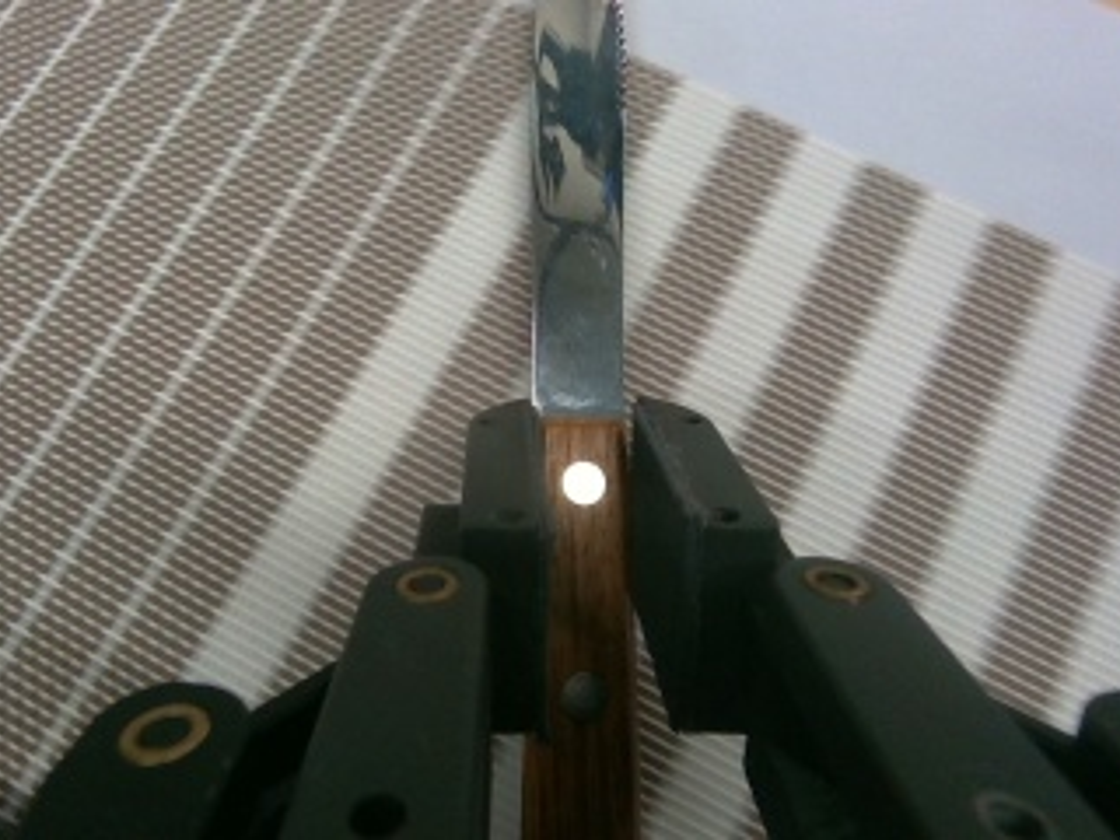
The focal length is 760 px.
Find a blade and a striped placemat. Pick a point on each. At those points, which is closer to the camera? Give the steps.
Blade: pixel (558, 120), depth ≈ 10.1 cm
Striped placemat: pixel (152, 257), depth ≈ 12.2 cm
Compare the depths: 10.1 < 12.2
Closer to the camera: blade
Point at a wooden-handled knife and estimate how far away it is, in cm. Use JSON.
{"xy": [582, 757], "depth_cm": 8.1}
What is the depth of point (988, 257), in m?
0.124
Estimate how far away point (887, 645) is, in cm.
6.1
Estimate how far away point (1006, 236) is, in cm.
12.5
